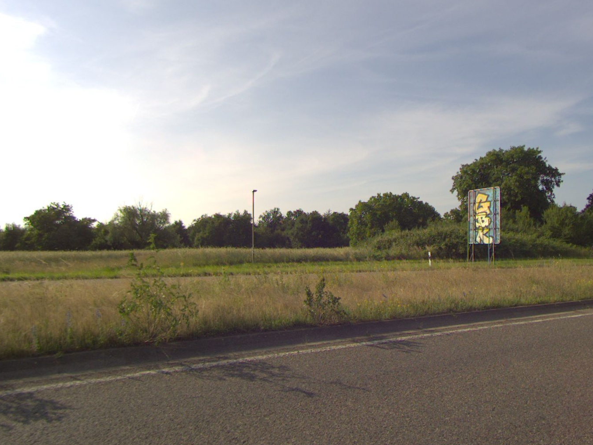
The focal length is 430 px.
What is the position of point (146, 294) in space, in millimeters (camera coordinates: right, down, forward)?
(-1825, 849, 5345)

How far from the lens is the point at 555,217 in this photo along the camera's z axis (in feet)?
171

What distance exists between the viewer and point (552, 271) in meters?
11.3

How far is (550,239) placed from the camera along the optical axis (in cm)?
4502

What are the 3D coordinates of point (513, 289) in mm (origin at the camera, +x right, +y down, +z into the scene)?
(4747, 1418, 9203)

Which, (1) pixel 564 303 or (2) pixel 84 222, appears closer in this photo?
(1) pixel 564 303

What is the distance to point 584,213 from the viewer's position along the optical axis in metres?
54.0

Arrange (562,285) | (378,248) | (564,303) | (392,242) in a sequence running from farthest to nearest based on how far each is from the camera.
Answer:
(392,242) → (378,248) → (562,285) → (564,303)

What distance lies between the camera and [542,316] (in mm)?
7605

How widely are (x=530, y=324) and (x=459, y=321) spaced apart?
3.77ft

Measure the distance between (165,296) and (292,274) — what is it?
3.31 m

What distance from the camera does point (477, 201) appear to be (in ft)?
101

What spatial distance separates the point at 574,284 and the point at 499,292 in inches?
105

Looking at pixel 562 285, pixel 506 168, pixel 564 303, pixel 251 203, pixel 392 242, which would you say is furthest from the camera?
pixel 506 168

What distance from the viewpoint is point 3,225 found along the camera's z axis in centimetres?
7463

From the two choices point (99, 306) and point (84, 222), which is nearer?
point (99, 306)

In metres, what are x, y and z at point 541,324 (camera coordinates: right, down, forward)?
(4.09, 1.63, 7.00)

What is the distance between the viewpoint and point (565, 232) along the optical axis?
52490mm

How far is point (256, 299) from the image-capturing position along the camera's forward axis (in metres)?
6.83

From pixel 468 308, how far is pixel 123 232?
7186 cm

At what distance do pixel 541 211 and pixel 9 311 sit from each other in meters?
61.0

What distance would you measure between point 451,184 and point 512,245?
96.9 feet

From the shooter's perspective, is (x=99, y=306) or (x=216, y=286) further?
(x=216, y=286)
